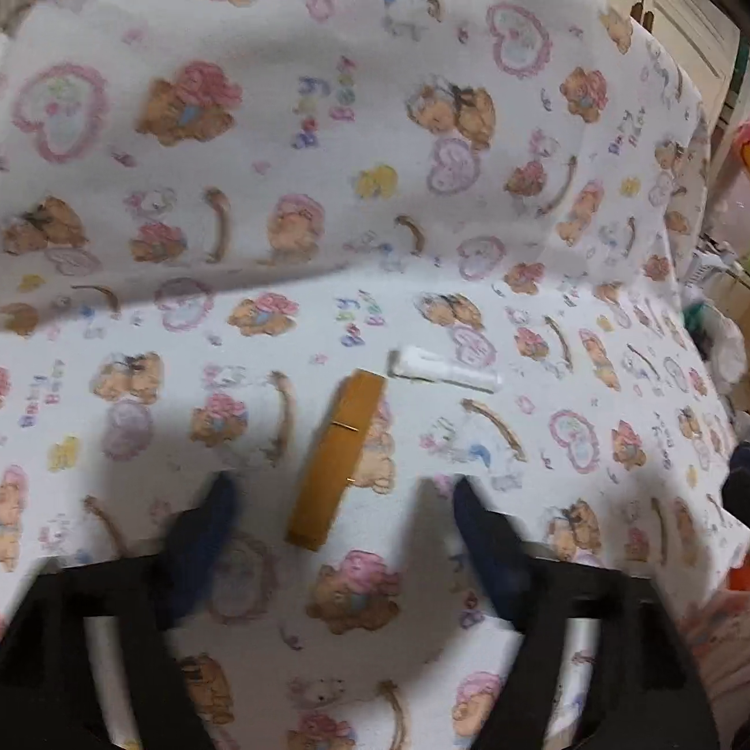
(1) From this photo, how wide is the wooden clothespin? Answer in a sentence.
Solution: The real width of the wooden clothespin is roughly 15 millimeters.
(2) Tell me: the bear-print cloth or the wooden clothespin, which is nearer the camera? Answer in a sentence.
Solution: For the bear-print cloth versus the wooden clothespin, closer to the camera is the wooden clothespin.
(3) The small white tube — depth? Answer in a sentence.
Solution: Seen from the camera, the small white tube lies at a depth of 155 millimeters.
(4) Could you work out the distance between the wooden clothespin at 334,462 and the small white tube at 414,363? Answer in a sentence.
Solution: Between the wooden clothespin at 334,462 and the small white tube at 414,363, the distance is 63 millimeters.
